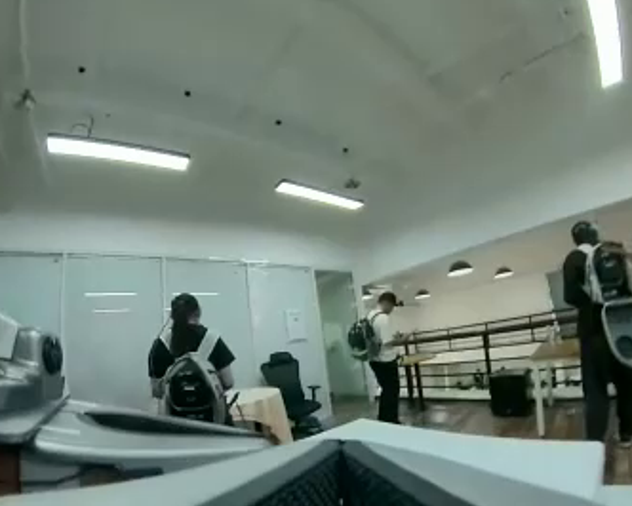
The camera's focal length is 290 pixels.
I need to know which of the spot at pixel <109, 354> and the spot at pixel <402, 223> is farther from the camera. Tell me briefly.
Probably the spot at pixel <402, 223>.

At what distance from the camera does the spot at pixel <532, 411> appear? Answer in a sentence.
I'd estimate 2.24 m.

If I'm looking through this camera, how far away is the spot at pixel <326, 105>? Answer in a sentence.
It's 3.06 m away.

how far between the spot at pixel <532, 411> and the spot at pixel <326, 105>
Tell me briefly.
Looks like 3.99 m.

how far apart the spot at pixel <109, 354> and the spot at pixel <145, 404>
Tell me briefly.
Estimated: 0.64 m.

Please report the distance between the lens and the spot at pixel <145, 404>. Tell me briefly.
2.55 m.

